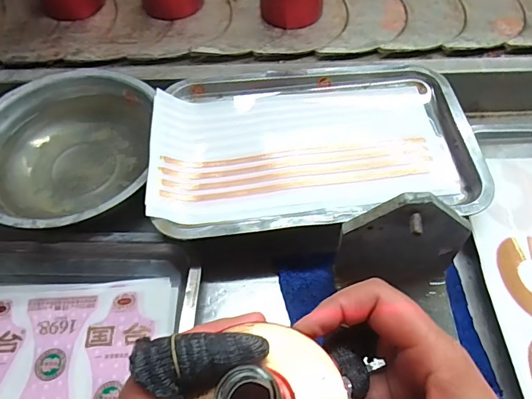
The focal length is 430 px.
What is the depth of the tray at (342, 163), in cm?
42.2
